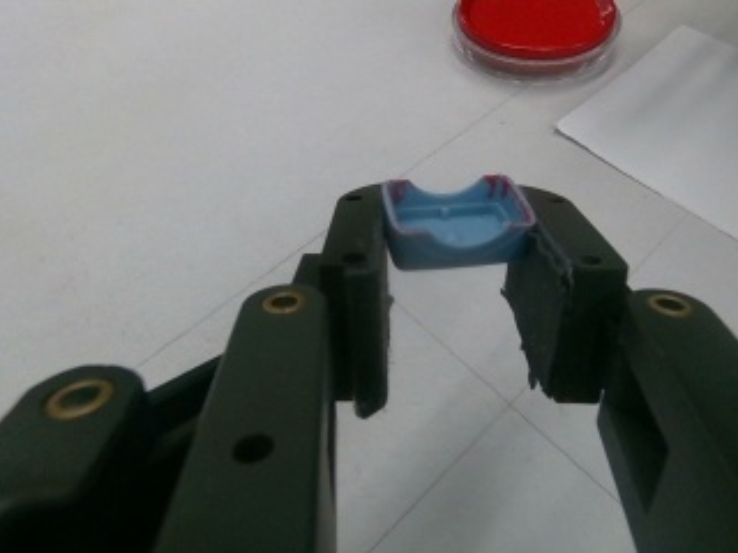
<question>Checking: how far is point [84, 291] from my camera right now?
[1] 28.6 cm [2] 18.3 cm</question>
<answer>2</answer>
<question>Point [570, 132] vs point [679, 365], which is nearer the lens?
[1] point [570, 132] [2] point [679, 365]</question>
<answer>2</answer>
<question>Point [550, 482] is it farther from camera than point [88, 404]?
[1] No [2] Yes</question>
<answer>2</answer>
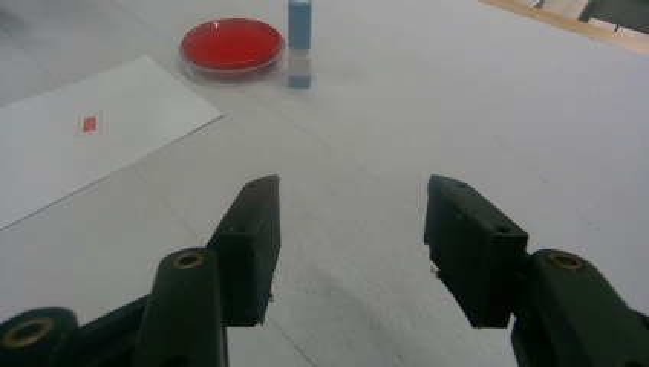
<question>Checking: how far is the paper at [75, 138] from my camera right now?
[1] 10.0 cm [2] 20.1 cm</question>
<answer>2</answer>
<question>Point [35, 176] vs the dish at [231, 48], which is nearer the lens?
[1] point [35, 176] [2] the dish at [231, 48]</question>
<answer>1</answer>
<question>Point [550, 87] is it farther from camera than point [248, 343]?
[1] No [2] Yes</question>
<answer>2</answer>
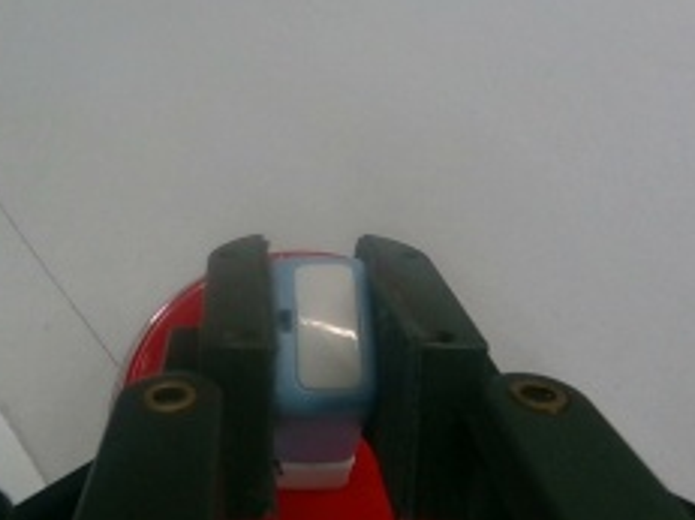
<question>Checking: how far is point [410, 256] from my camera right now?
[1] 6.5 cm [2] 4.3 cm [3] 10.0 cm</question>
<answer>3</answer>
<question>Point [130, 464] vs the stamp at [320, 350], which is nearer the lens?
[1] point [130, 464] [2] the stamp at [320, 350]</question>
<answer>1</answer>
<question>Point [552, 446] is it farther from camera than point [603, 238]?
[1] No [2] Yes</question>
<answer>1</answer>
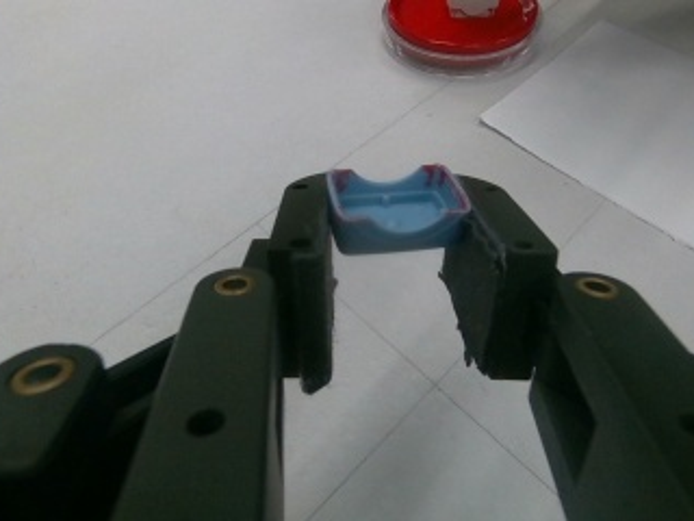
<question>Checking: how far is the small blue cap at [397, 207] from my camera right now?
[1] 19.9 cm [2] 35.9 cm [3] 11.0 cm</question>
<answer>3</answer>
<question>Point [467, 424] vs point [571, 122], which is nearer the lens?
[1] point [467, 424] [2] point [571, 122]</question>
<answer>1</answer>
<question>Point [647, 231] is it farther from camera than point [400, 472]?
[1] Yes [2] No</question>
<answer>1</answer>
